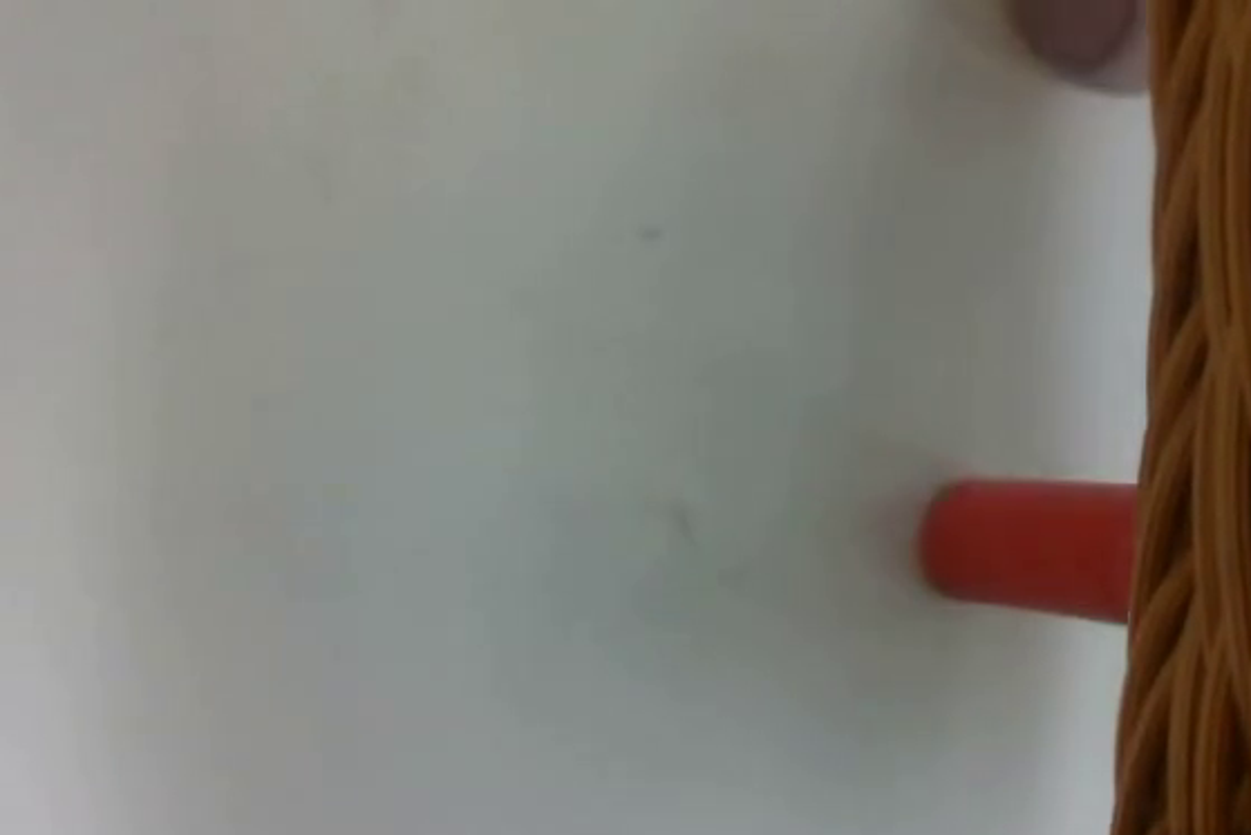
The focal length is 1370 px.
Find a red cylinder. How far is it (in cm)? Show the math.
Position in the image: (1046, 547)
Opposite edges: (1022, 607), (1030, 481)
Size in the image = √((1030 − 1022)² + (607 − 481)²) = 126 px
Real size ≈ 2.7 cm
Distance = focal length × real size / size in the image = 1370 × 2.7 / 126 = 29.4 cm
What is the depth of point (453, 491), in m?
0.257
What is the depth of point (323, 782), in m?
0.248
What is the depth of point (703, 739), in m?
0.288
